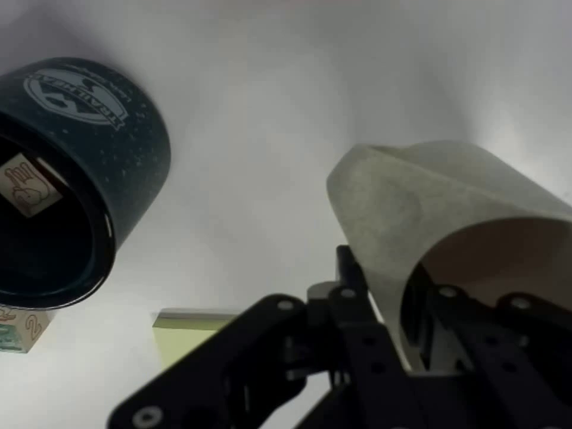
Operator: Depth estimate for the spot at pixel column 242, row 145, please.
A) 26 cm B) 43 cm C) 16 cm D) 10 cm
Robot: A
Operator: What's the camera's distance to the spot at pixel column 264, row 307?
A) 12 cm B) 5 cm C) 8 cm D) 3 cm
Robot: A
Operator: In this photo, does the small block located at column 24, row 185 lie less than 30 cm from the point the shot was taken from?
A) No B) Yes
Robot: B
